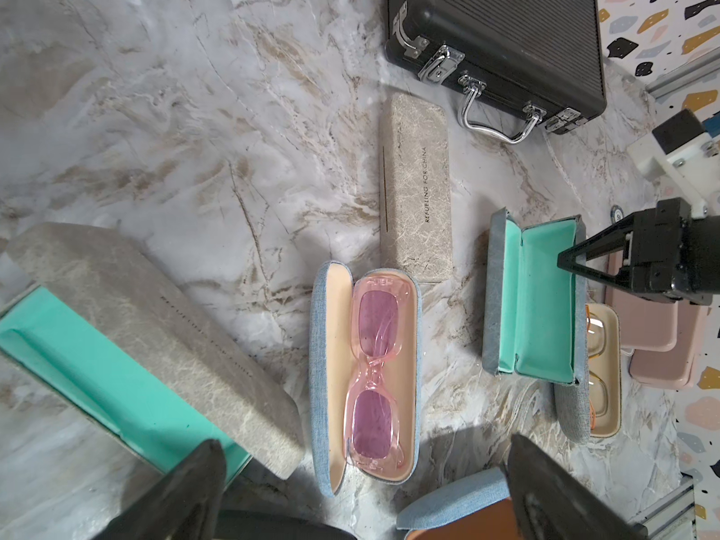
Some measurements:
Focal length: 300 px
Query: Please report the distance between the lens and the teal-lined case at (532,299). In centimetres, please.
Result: 33.3 centimetres
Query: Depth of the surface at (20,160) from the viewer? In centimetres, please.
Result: 18.6 centimetres
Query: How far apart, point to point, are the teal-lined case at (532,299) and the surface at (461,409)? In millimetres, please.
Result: 138 millimetres
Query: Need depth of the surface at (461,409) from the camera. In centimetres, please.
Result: 31.5 centimetres
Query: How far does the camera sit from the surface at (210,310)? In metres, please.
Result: 0.223 metres
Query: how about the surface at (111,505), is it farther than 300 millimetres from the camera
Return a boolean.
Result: False
